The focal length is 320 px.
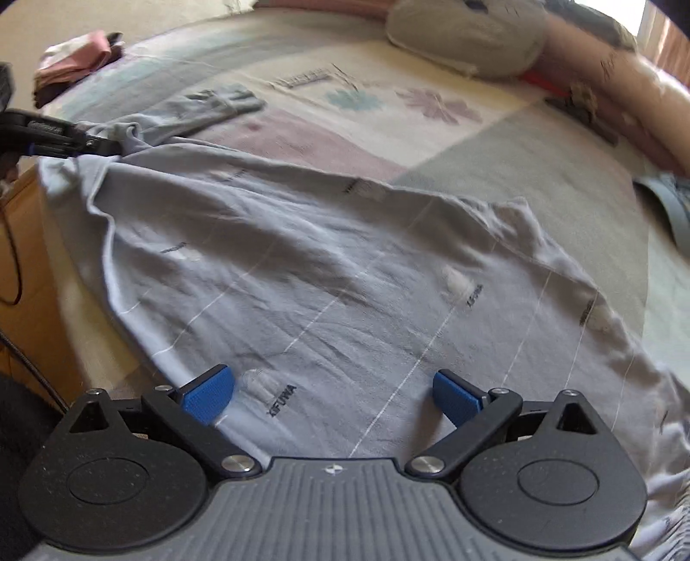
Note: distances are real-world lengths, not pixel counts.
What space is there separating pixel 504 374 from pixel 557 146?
0.352 meters

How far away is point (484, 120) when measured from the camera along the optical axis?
0.325 m

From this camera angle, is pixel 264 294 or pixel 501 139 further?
pixel 501 139

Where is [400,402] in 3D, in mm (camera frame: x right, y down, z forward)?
(31, 51, 146)

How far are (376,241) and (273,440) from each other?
129 mm

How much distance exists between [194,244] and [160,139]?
0.585 ft

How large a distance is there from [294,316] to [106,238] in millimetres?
158

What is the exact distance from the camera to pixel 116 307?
168 millimetres

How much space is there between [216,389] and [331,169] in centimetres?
19.2

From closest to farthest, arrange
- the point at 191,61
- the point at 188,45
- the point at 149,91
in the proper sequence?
the point at 149,91
the point at 191,61
the point at 188,45

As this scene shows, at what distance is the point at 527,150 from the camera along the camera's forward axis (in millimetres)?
292

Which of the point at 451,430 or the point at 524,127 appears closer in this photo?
the point at 451,430

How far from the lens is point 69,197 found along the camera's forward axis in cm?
22.5

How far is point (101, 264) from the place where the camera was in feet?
0.604

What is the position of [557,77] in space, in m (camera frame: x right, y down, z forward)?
(0.480, -0.474, 0.444)

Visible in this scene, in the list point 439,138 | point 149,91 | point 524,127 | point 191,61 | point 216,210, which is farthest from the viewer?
point 191,61

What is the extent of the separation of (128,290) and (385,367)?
16.4 centimetres

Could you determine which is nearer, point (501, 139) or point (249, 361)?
point (249, 361)

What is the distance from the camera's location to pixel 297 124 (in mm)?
287

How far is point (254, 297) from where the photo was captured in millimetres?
175

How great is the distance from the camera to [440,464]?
5.6cm

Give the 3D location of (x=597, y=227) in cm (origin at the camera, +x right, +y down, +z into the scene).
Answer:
(25.7, -6.8, 23.1)

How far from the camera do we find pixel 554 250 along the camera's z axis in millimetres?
188
